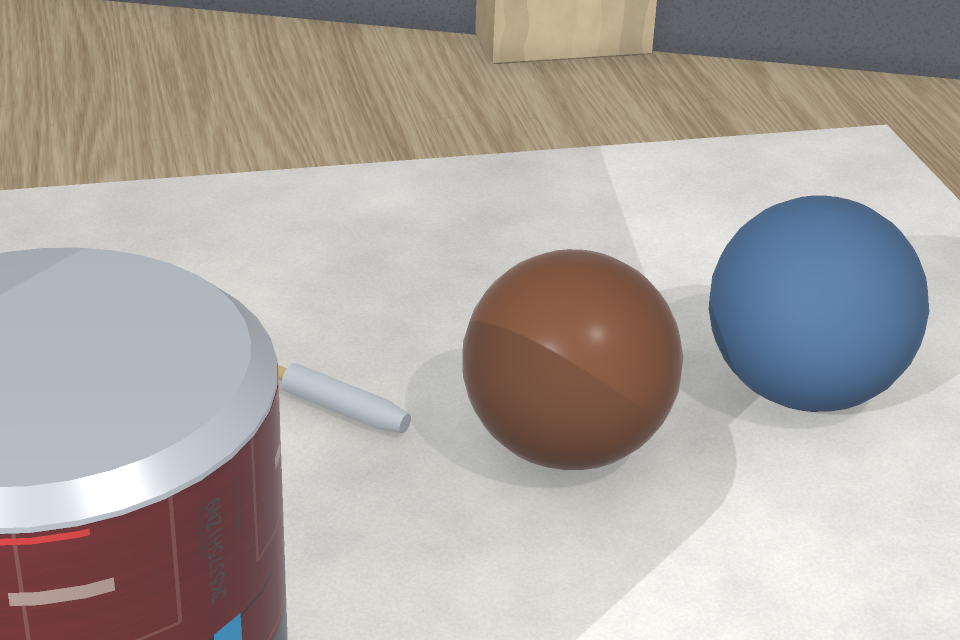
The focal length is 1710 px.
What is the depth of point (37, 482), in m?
0.237
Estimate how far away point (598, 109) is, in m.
2.429
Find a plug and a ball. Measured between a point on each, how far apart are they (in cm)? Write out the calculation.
Plug: pixel (343, 398), depth ≈ 43.6 cm
Ball: pixel (819, 303), depth ≈ 41.4 cm
Offset across the image ≈ 11.9 cm
Depth offset = 43.6 - 41.4 = 2.2 cm
Straight-line distance = √(offset across the image² + depth offset²) = √(11.9² + 2.2²) = 12.1 cm
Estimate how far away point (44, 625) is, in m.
0.245
